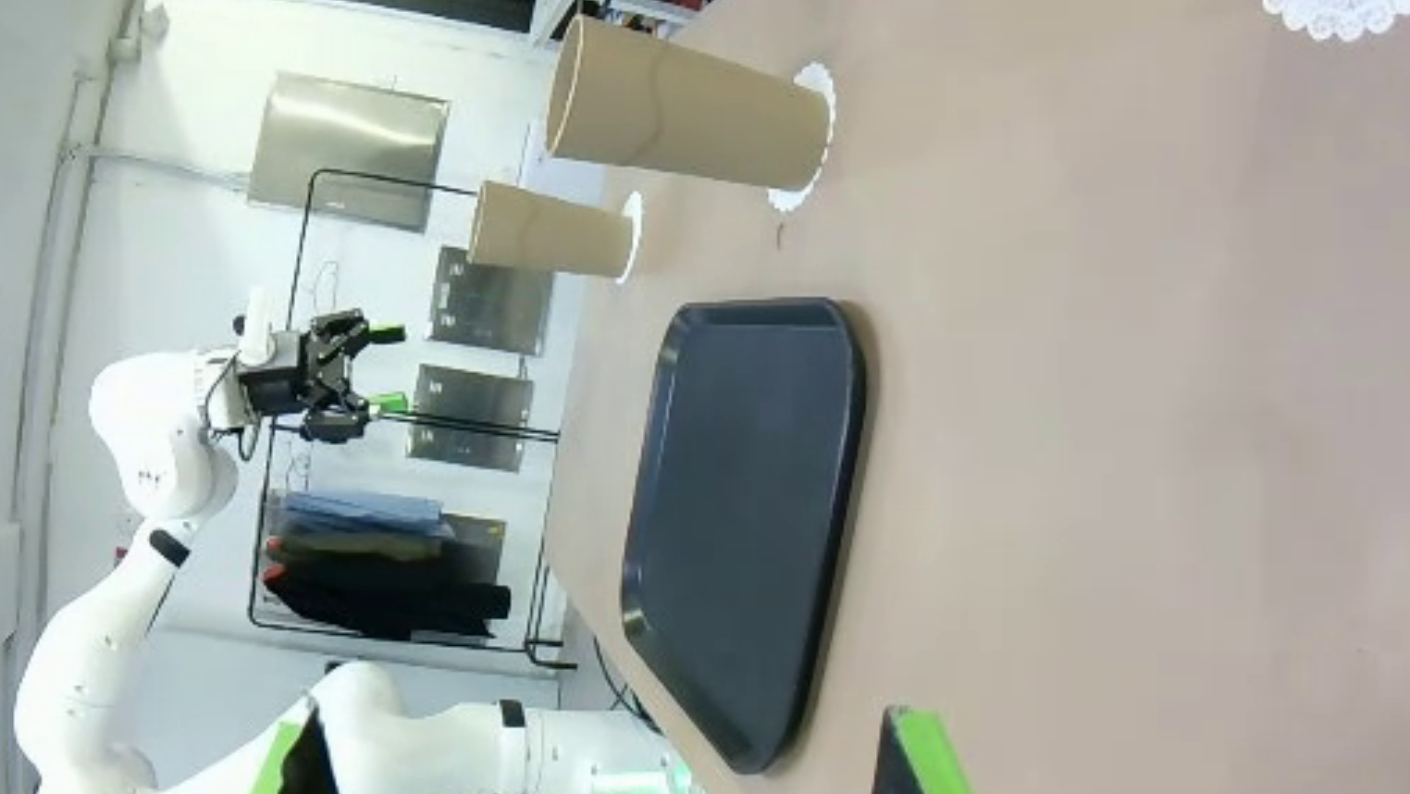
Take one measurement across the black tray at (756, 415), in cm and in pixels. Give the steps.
Actual span ≈ 26.3 cm
Opposite edges: (702, 730), (776, 301)
Span in pixels = sqrt((776 - 702)^2 + (730 - 301)^2) = 435 px
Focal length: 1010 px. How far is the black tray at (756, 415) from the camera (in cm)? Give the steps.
Depth = focal length * actual span / span in pixels = 1010 * 26.3 / 435 = 61.1 cm
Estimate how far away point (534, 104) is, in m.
4.325
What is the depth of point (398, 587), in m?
4.166
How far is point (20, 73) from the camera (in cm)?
308.3
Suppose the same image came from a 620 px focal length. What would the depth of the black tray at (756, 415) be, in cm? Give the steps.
Depth = focal length * actual span / span in pixels = 620 * 26.3 / 435 = 37.5 cm
